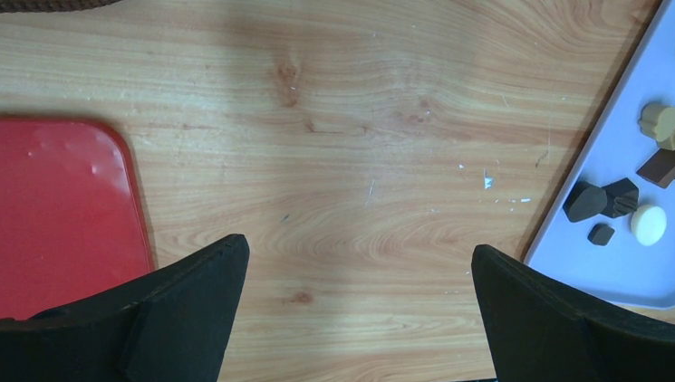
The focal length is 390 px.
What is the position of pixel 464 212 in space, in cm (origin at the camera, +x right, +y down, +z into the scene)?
(10.1, 1.7, 30.6)

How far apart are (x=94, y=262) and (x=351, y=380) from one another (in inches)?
9.56

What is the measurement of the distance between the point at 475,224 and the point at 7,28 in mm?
321

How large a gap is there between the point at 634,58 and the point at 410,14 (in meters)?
0.168

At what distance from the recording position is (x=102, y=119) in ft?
0.783

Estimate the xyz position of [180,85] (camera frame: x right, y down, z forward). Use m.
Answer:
(-0.092, -0.062, 0.237)

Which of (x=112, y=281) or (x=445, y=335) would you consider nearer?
(x=112, y=281)

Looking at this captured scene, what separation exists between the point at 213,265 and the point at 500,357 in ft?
0.295

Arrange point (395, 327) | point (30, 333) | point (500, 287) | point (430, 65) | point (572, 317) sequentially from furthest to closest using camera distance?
1. point (395, 327)
2. point (430, 65)
3. point (500, 287)
4. point (572, 317)
5. point (30, 333)

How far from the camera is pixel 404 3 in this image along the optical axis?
235 millimetres

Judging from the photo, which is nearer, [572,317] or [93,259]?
[572,317]

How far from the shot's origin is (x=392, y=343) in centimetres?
35.7

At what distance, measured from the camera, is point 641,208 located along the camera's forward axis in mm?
320

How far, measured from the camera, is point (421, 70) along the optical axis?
25.4 centimetres

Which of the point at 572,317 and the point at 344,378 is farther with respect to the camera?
the point at 344,378

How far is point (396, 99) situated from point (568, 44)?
0.127 m

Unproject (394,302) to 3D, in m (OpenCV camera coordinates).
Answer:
(0.050, 0.097, 0.336)

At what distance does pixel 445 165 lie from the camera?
286 millimetres

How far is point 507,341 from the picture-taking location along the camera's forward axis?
0.353 ft

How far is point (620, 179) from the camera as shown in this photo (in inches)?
12.31

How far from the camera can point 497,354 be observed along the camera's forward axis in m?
0.115

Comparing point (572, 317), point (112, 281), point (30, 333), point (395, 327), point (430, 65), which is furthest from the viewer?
point (395, 327)

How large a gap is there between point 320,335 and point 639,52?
1.074 feet
